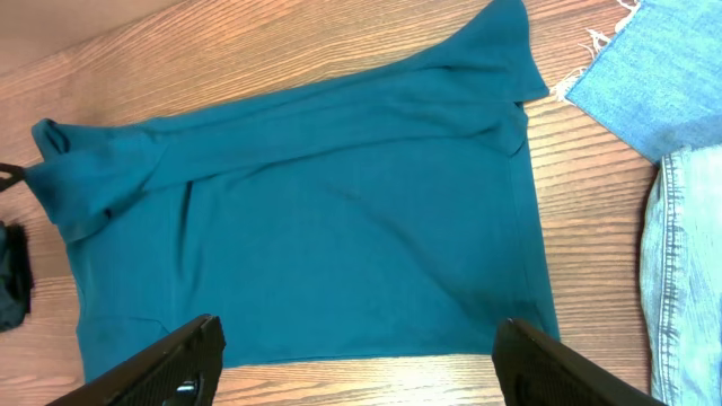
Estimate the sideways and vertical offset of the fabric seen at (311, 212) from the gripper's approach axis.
left 2.3 in, down 5.1 in
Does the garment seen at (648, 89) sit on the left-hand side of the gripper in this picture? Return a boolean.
false
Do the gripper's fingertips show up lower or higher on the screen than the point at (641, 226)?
lower
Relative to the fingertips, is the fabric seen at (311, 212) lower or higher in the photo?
higher
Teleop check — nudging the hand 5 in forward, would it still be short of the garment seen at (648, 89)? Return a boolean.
true
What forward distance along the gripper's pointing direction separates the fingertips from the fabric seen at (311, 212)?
13.1 in
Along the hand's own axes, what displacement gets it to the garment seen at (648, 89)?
right 10.5 in, up 1.0 in, forward 11.0 in
